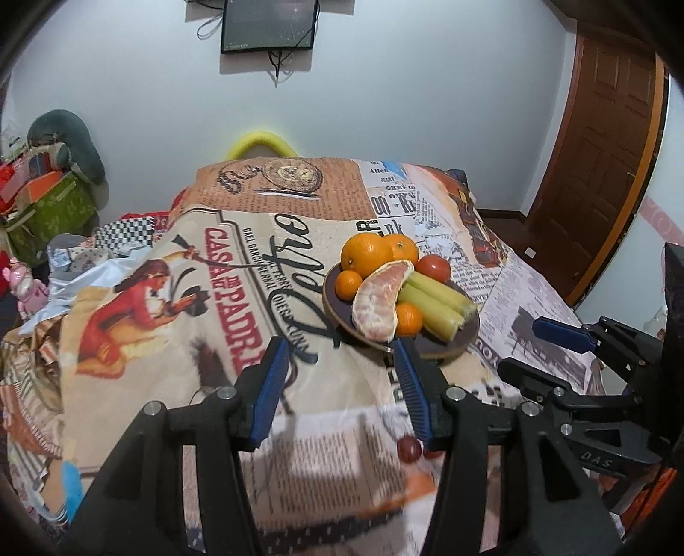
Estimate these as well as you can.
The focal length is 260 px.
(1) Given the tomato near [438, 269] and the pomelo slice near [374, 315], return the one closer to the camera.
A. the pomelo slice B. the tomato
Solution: A.
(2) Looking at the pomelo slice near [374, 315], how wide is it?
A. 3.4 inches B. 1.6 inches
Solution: B.
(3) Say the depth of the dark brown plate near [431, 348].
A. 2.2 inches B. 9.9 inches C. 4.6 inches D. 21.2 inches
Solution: B.
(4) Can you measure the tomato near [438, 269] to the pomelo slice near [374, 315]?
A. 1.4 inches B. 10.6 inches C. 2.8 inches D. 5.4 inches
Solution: D.
